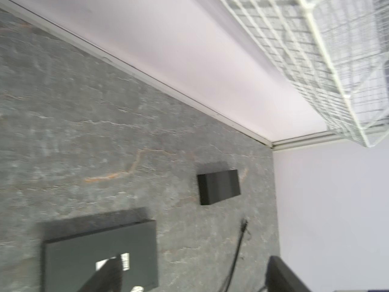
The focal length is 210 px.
How far to the left or right of where the gripper is pointing is the black adapter block seen at (218, 186)?
Answer:
right: 7.3 cm
if the hand moves 20 cm straight ahead, does it still fall short of the black adapter block seen at (218, 186)
Answer:
yes
